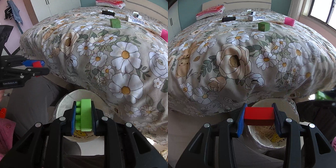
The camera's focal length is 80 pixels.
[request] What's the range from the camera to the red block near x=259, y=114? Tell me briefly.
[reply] In camera coordinates, the red block near x=259, y=114 has a depth of 3.7 inches.
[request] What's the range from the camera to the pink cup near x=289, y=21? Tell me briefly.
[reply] In camera coordinates, the pink cup near x=289, y=21 has a depth of 13.2 inches.
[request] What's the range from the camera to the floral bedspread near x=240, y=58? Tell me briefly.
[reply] In camera coordinates, the floral bedspread near x=240, y=58 has a depth of 6.9 inches.
